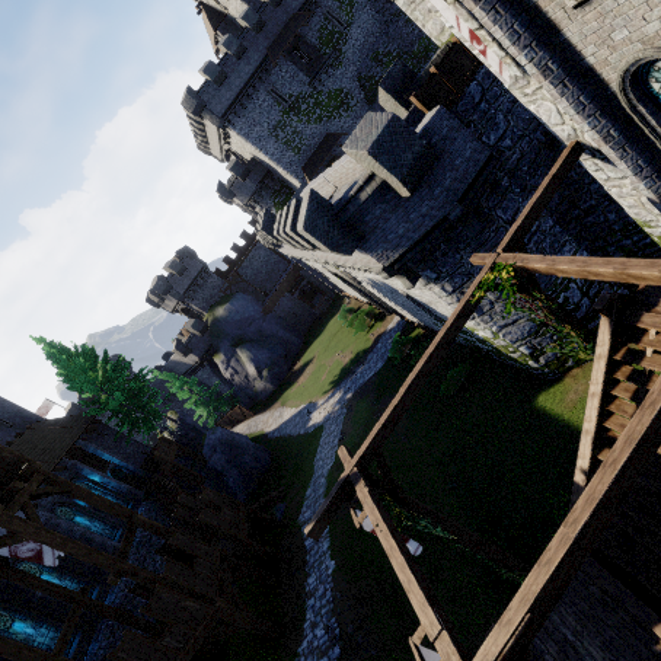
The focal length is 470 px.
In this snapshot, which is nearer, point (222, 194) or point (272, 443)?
point (272, 443)

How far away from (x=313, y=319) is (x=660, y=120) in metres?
49.2

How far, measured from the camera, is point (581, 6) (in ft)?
24.6

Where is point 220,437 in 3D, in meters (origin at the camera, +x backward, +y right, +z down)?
(-38.27, -8.62, 8.44)

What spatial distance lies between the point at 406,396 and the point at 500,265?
3764 mm

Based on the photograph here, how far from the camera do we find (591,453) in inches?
411

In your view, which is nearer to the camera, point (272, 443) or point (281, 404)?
point (272, 443)

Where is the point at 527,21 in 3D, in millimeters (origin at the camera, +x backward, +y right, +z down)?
(-8289, 3714, -5825)

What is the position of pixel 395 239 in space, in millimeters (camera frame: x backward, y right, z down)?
(-14914, 2137, -2982)

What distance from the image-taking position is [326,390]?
39.6 metres

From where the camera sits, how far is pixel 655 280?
6617mm

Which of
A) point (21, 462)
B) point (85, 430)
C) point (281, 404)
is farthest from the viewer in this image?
point (281, 404)

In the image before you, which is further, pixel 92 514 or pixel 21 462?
pixel 92 514

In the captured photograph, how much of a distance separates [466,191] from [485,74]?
3.99 metres

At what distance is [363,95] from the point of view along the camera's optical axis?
45.8 meters

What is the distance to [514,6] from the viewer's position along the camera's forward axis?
819 centimetres

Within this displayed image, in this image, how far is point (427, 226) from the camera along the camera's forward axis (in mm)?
14236

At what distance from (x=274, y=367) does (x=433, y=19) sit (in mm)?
41889

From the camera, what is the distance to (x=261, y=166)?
49.4m

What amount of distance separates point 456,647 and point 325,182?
25.3 metres

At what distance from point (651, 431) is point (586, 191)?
40.1 ft

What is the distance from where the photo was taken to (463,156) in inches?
528

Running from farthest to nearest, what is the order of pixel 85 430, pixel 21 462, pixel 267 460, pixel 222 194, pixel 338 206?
pixel 222 194, pixel 267 460, pixel 85 430, pixel 21 462, pixel 338 206
